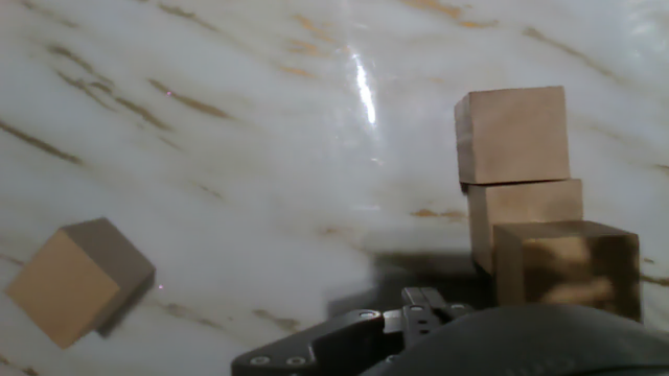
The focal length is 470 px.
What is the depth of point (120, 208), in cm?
37.7
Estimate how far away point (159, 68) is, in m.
0.370
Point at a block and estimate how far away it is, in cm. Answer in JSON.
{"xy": [75, 283], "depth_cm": 31.8}
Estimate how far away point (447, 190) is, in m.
0.361
